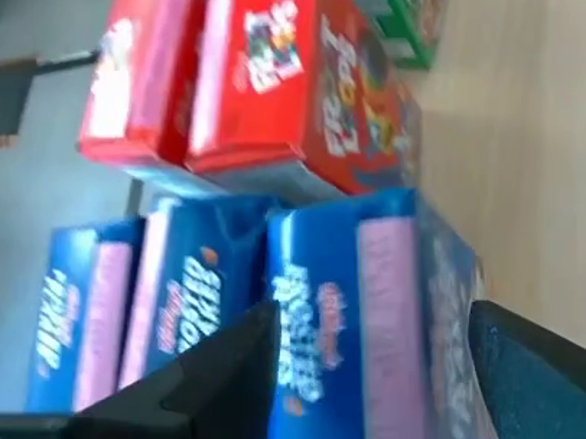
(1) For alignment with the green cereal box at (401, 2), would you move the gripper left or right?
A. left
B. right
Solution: B. right
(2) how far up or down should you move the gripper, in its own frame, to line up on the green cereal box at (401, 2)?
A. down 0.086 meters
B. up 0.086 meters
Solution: B. up 0.086 meters
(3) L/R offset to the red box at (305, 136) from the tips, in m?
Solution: Left 0.020 meters.
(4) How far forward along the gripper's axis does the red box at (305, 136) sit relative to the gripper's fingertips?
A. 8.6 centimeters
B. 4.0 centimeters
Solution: B. 4.0 centimeters
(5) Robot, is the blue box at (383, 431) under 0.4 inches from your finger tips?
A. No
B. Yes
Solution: A. No
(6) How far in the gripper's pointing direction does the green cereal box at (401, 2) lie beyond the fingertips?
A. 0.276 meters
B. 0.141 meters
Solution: B. 0.141 meters
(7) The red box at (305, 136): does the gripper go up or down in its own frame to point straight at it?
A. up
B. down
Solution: A. up
